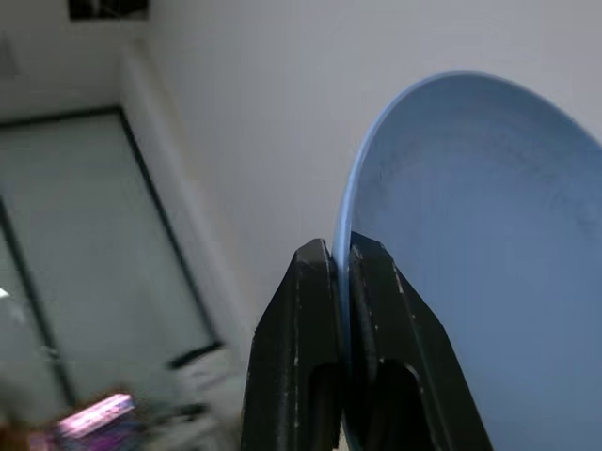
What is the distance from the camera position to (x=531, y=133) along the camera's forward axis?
16.7cm

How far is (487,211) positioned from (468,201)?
12 millimetres

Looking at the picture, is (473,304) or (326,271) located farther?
(473,304)

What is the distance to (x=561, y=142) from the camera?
0.171 m

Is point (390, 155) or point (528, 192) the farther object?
point (528, 192)

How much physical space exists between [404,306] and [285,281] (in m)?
0.023

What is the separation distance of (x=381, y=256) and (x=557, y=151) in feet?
0.479

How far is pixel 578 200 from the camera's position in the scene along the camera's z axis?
17.5 centimetres

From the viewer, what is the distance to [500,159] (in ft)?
0.532

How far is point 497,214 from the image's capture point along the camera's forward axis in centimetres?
15.7

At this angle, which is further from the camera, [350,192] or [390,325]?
[350,192]

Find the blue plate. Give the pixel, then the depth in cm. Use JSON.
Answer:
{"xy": [470, 244], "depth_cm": 14.4}

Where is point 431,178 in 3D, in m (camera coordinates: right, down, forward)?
(0.050, -0.017, 0.137)

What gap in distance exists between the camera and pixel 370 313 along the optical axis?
0.217 ft

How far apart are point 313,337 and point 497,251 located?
0.119m

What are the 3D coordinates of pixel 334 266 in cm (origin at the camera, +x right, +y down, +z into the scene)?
(0.8, 0.9, 7.8)

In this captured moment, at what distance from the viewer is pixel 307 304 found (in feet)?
0.220

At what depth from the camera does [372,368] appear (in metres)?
0.061
